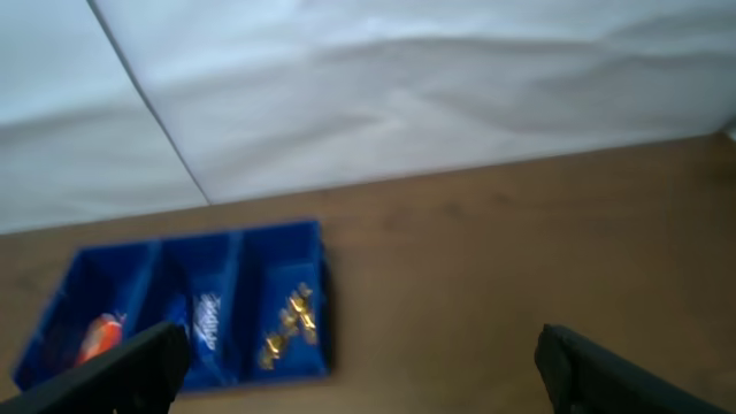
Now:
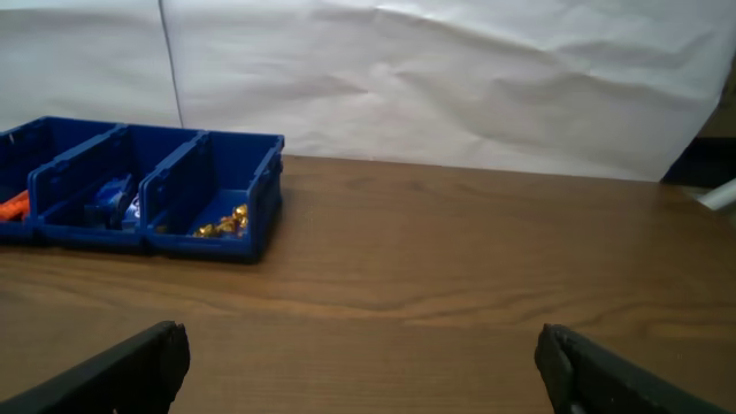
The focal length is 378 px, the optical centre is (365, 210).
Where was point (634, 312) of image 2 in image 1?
[692, 355]
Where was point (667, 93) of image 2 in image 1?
[734, 48]
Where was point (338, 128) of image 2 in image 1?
[360, 159]
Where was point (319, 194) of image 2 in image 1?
[360, 247]
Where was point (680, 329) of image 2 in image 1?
out of view
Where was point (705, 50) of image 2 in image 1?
out of view
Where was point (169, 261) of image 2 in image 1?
[253, 382]
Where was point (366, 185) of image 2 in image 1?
[402, 219]
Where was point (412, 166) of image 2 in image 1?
[442, 173]
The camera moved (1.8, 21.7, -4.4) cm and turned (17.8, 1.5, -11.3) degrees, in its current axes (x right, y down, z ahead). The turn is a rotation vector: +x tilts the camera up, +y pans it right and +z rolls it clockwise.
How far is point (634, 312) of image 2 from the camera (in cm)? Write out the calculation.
Match in image 1: (692, 355)
Lens distortion: small
Corrected for the turn = (692, 355) rotated by (-17.8, -1.5, 11.3) degrees = (693, 587)
Disparity in y = 587 − 312 = 275 px
Pixels from centre = 587 − 210 = 377 px
Depth = (focal length × move down − pixels from centre × move ahead) / disparity = (378 × 21.7 − 377 × (-4.4)) / 275 = (8202.6 − (-1658.8)) / 275 = 9861.4 / 275 = 35.9 cm
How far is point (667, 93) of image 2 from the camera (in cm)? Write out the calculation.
Match in image 1: (734, 48)
Lens distortion: small
Corrected for the turn = (734, 48) rotated by (-17.8, -1.5, 11.3) degrees = (709, 243)
Disparity in y = 243 − 93 = 150 px
Pixels from centre = 243 − 210 = 33 px
Depth = (focal length × move down − pixels from centre × move ahead) / disparity = (378 × 21.7 − 33 × (-4.4)) / 150 = (8202.6 − (-145.2)) / 150 = 8347.8 / 150 = 55.7 cm
